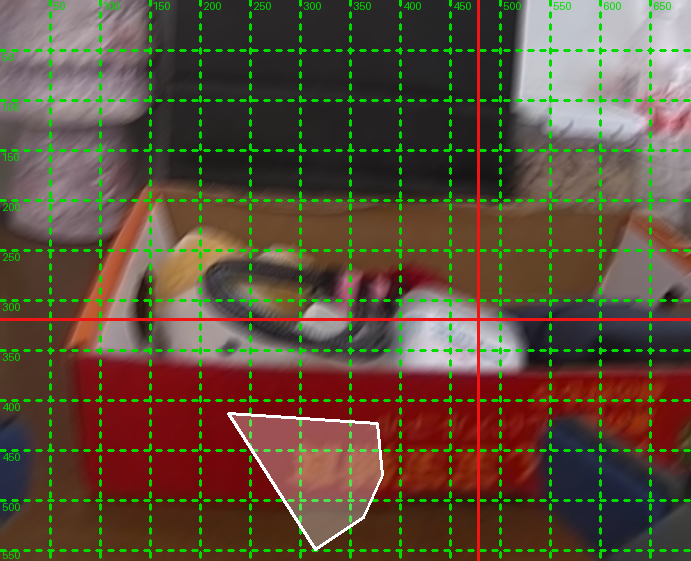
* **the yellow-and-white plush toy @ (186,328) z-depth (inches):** 15
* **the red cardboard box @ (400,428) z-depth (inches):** 12
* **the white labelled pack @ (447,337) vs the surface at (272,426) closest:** surface at (272,426)
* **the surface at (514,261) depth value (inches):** 21
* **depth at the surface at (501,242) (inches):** 21
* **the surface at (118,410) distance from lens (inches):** 12
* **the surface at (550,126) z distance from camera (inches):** 23
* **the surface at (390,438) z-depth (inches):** 12
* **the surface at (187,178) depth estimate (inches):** 23
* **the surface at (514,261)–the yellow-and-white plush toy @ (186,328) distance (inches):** 10
